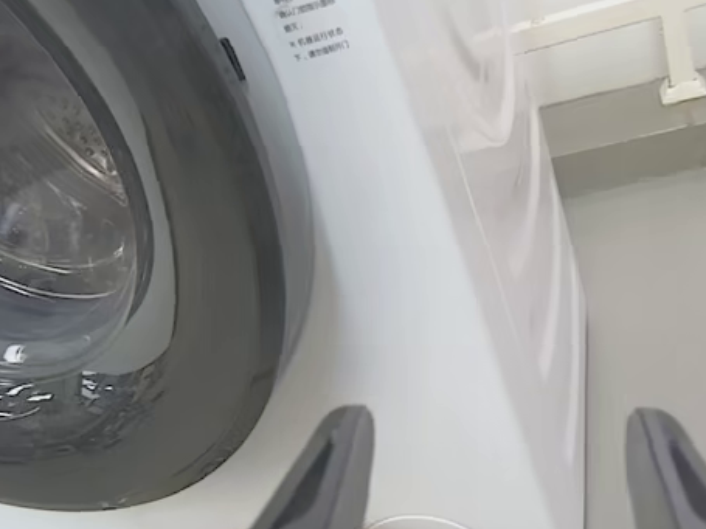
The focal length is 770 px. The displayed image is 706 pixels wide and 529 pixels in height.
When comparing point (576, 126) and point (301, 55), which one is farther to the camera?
point (576, 126)

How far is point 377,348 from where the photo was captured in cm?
47.6

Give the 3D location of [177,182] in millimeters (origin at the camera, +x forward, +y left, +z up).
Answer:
(403, 85, 39)

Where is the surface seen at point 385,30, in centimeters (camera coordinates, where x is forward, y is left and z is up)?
(38.5, -1.6, 11.1)

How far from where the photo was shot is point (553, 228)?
0.75 meters

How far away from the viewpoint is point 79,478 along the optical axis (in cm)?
54.3

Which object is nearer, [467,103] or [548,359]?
[467,103]

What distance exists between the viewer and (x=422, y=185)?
1.360 feet

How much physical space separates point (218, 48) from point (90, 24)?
61 mm

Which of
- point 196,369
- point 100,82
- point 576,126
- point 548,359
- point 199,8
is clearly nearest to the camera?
point 199,8

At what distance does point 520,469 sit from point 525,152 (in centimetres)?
29.9

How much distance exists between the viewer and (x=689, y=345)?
31.62 inches

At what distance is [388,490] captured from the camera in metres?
0.54

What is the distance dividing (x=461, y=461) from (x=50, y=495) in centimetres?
29.4

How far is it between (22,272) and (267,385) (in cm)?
23.0

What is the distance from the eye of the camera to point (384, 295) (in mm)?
455

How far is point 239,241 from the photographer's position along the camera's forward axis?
39.6 cm

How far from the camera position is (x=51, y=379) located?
542 millimetres

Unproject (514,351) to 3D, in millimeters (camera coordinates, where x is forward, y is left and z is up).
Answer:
(494, -105, -56)

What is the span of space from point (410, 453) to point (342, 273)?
0.479 ft

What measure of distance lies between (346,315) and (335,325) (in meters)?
0.01

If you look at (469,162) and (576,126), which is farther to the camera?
(576,126)

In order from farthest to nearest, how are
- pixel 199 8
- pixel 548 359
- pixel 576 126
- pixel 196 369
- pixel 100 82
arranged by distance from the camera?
pixel 576 126
pixel 548 359
pixel 196 369
pixel 100 82
pixel 199 8
